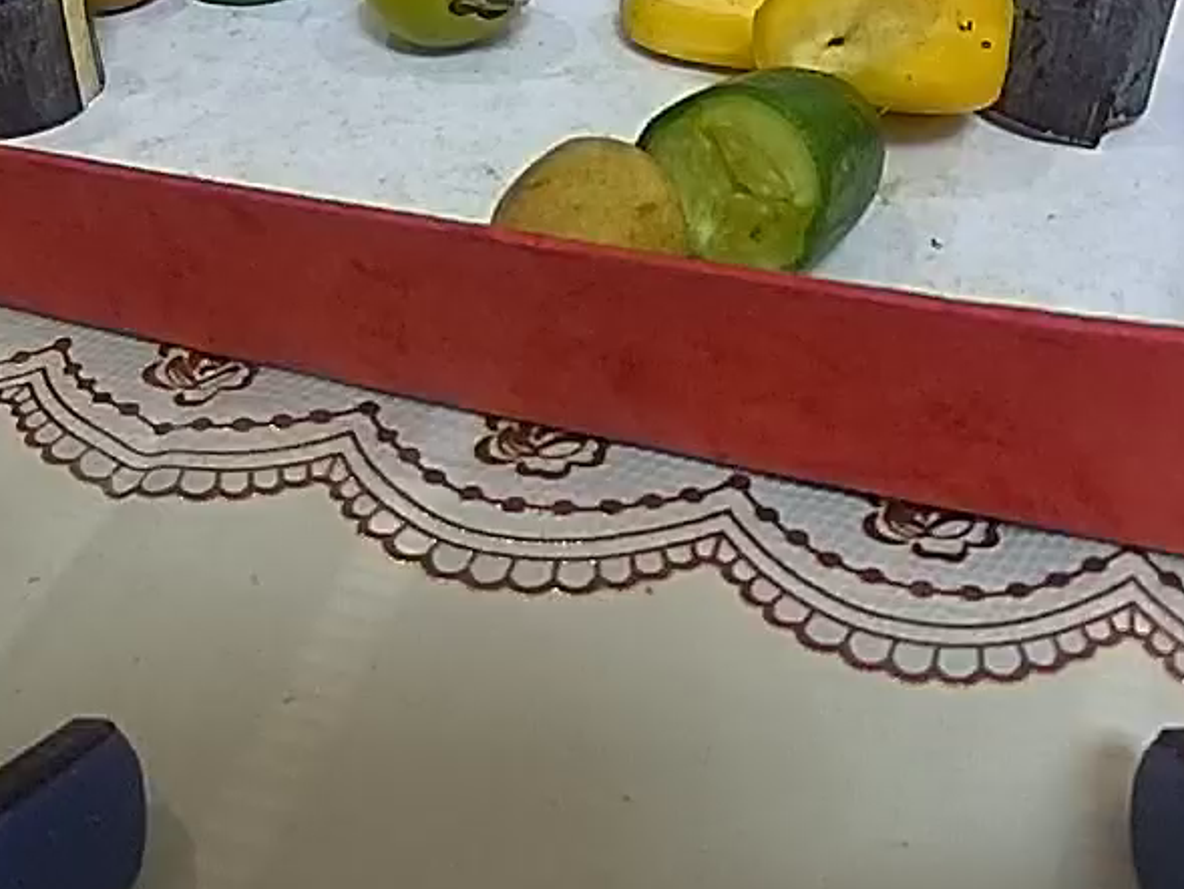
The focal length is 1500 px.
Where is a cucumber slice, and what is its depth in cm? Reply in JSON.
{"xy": [778, 161], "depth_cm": 20.5}
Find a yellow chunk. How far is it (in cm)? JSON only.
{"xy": [889, 27], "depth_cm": 23.4}
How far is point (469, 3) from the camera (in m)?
0.27
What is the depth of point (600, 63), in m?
0.28
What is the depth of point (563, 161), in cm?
20.1
